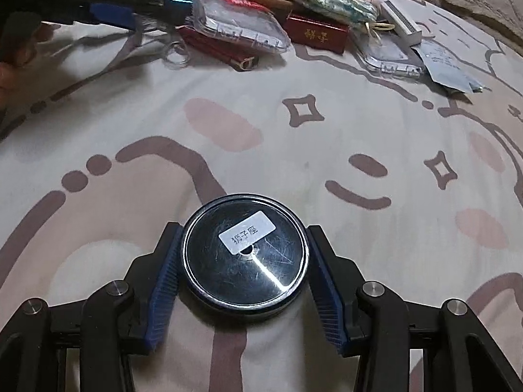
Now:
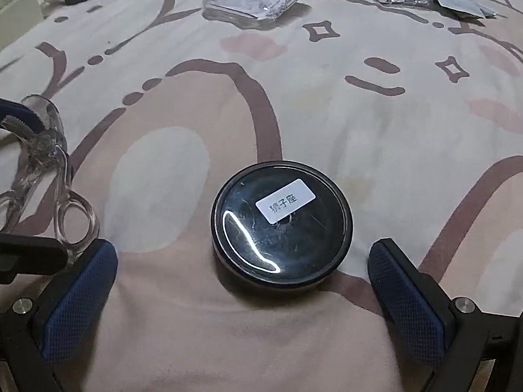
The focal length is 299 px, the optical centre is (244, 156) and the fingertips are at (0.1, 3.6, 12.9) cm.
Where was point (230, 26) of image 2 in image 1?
[197, 88]
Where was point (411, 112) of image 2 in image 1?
[397, 233]
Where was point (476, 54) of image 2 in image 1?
[464, 145]
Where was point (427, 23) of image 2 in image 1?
[416, 102]
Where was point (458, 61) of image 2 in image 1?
[447, 158]
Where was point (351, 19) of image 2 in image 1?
[337, 94]
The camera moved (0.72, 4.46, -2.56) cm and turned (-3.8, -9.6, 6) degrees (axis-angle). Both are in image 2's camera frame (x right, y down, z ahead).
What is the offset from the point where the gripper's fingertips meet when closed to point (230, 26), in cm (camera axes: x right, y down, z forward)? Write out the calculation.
Match in image 1: (197, 88)
Lens distortion: too large to triangulate
Estimated depth ≈ 21.2 cm
Right of the camera ≈ -1.1 cm
Down from the camera ≈ -9.9 cm
Offset = (right, down, depth) - fingertips = (-1.1, -9.9, 21.2) - (0.1, 3.6, 12.9) = (-1.2, -13.5, 8.3) cm
If I closed now, would that point be between the fingertips? no
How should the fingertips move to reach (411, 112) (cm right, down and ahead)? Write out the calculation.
Match in image 1: (397, 233)
Lens distortion: too large to triangulate
Estimated depth ≈ 13.9 cm
Right of the camera ≈ 8.9 cm
Down from the camera ≈ -2.3 cm
Offset = (right, down, depth) - fingertips = (8.9, -2.3, 13.9) - (0.1, 3.6, 12.9) = (8.8, -5.9, 1.0) cm
If I closed now, would that point be between the fingertips? no
